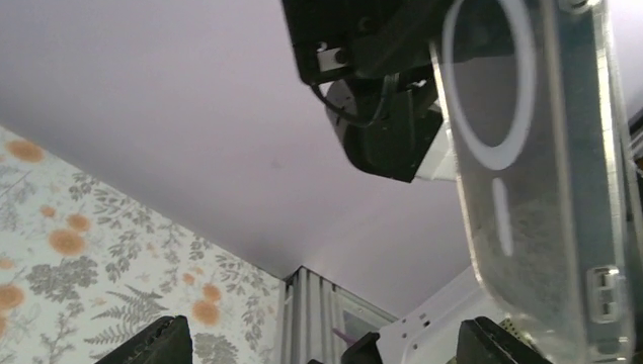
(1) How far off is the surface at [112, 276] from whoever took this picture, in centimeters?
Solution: About 53.8cm.
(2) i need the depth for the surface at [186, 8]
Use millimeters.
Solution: About 618mm.
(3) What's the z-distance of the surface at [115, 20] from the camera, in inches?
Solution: About 24.4in.
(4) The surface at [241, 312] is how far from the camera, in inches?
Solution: About 24.9in.
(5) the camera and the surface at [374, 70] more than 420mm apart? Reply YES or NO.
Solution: NO.
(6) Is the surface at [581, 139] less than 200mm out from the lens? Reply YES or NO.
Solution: YES.
